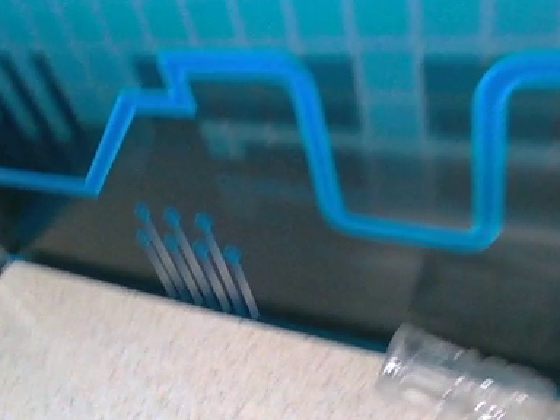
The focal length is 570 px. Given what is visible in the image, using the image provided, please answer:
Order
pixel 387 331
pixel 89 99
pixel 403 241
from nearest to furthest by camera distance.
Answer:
pixel 403 241, pixel 89 99, pixel 387 331

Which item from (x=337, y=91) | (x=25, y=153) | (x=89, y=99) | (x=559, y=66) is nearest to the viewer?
(x=559, y=66)

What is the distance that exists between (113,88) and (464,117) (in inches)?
10.64

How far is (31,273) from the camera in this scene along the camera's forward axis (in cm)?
73.4

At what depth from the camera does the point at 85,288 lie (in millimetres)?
687

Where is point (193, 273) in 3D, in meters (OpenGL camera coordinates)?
(-0.091, -0.067, -0.601)

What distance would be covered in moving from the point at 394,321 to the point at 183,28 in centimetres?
29.9

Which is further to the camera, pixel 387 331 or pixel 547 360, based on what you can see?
pixel 387 331

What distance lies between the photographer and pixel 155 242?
59.1 centimetres

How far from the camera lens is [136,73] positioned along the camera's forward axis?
43.4cm

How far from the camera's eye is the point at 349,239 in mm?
455

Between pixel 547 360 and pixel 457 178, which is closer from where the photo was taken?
pixel 457 178

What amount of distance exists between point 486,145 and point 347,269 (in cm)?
17.7

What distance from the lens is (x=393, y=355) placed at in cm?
43.6

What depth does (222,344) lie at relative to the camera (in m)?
0.57

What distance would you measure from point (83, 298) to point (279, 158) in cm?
36.8

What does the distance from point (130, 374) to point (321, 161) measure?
0.32 m

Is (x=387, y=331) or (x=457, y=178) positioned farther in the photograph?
(x=387, y=331)

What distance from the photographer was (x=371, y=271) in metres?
0.47

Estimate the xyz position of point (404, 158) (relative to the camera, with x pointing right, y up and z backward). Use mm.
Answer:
(82, 34, -376)

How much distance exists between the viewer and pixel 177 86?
42.4 cm

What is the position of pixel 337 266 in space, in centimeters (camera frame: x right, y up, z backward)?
(4.9, -4.8, -48.5)

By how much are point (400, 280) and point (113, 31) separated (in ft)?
0.95
